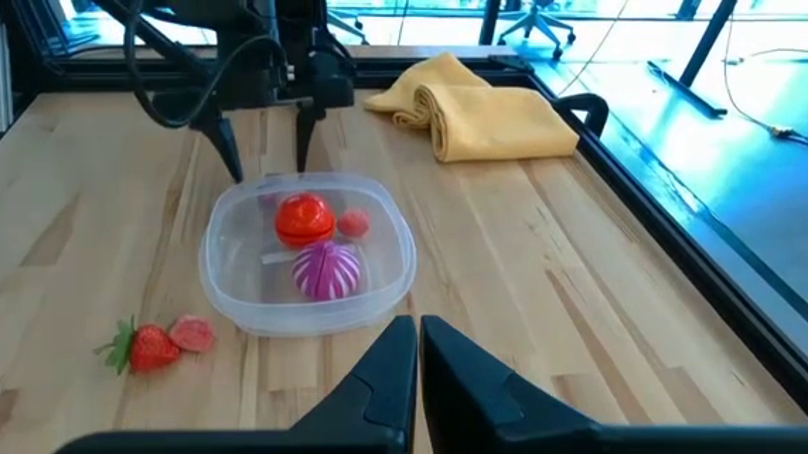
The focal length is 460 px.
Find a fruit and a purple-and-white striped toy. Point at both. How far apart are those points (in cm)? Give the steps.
Fruit: pixel (191, 330), depth ≈ 35.3 cm
Purple-and-white striped toy: pixel (327, 263), depth ≈ 39.0 cm
Difference across the image ≈ 11.3 cm
Depth difference = 39.0 - 35.3 = 3.7 cm
Straight-line distance = √(difference across the image² + depth difference²) = √(11.3² + 3.7²) = 11.9 cm
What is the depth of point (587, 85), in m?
3.137
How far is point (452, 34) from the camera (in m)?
3.270
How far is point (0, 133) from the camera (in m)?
0.561
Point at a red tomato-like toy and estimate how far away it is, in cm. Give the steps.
Position in the image: (304, 217)
Edge pixels: (276, 227), (331, 211)
Size in the image = √((331 - 276)² + (227 - 211)²) = 57 px
Actual size ≈ 5.4 cm
Depth = focal length × actual size / size in the image = 460 × 5.4 / 57 = 43.6 cm
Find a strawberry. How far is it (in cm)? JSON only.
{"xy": [140, 345], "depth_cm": 33.1}
